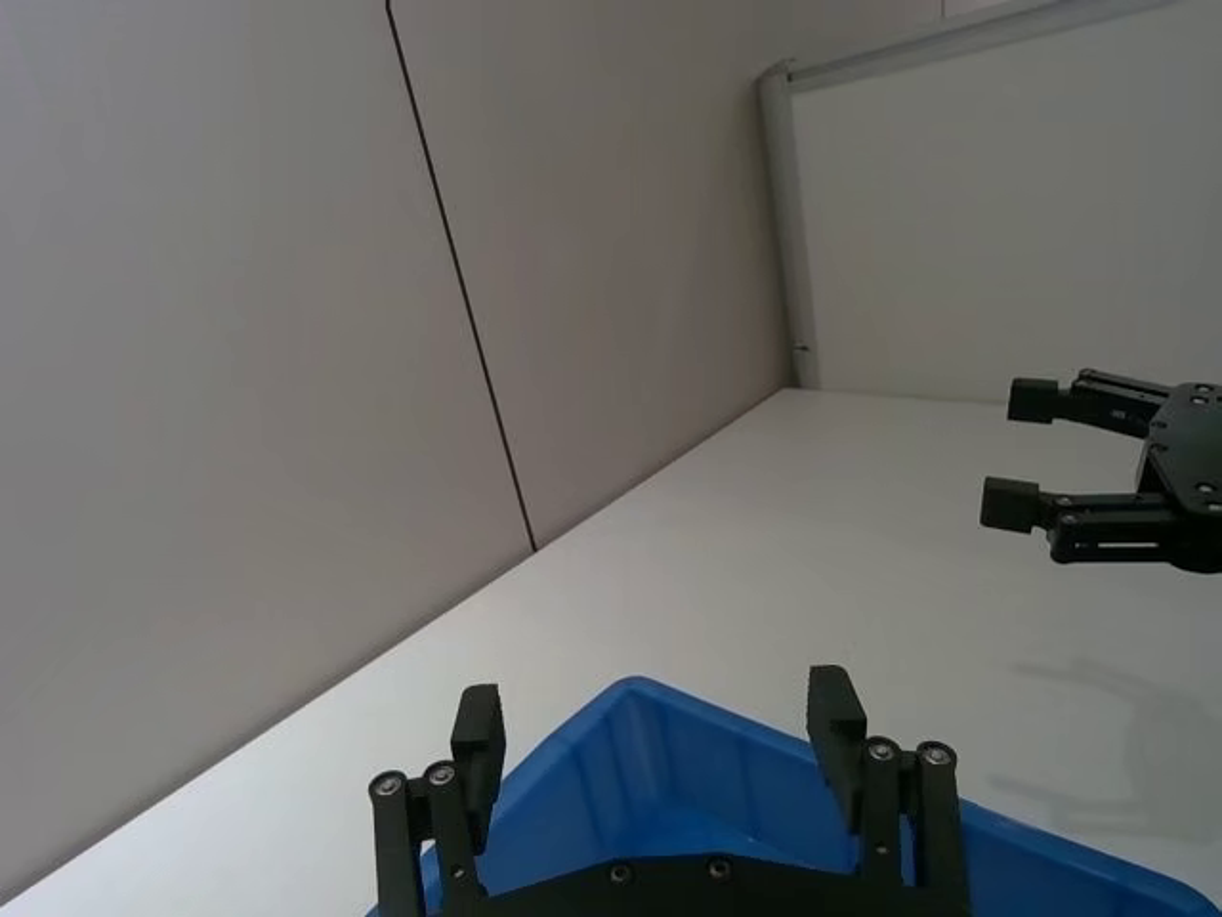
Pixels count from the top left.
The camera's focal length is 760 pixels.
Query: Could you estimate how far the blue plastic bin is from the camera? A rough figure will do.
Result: approximately 37 cm
